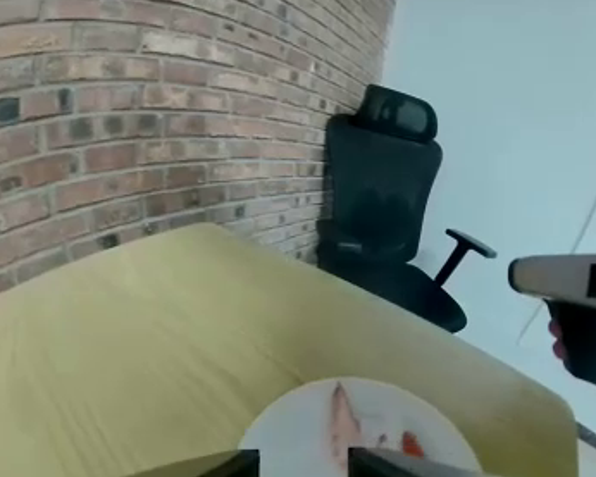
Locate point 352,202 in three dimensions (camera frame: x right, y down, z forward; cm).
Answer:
(20.9, -14.5, 103.2)

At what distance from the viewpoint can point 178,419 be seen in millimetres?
131

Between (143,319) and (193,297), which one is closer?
(143,319)

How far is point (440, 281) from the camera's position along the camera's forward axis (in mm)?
1053

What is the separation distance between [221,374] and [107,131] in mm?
539

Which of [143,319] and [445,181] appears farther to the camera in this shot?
[445,181]

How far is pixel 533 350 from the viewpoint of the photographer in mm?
983

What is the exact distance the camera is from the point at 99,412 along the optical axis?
0.12m

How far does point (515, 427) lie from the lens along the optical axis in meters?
0.13

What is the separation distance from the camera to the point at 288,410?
136 mm

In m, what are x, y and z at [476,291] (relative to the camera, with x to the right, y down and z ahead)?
(0.894, 0.219, 1.130)

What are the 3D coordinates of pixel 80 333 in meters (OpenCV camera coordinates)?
(-0.208, 0.074, 0.192)

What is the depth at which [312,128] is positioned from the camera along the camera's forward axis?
0.96m

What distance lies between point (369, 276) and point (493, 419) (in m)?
0.87

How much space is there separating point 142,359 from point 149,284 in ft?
0.39

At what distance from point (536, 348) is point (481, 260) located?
1.916ft

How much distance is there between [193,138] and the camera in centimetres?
62.3

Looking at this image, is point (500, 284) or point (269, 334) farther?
point (500, 284)

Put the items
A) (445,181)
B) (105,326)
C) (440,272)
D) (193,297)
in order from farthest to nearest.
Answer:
1. (445,181)
2. (440,272)
3. (193,297)
4. (105,326)

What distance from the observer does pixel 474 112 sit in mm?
1012

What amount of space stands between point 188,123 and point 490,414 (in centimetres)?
73.8

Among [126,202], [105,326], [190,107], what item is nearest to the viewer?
[105,326]

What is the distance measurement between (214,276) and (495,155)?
4.081 ft
